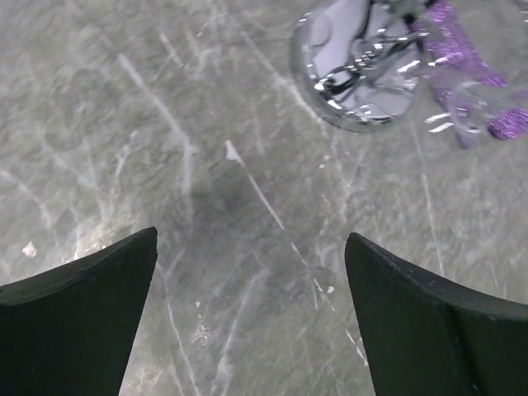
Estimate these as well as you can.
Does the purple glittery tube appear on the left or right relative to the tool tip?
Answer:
right
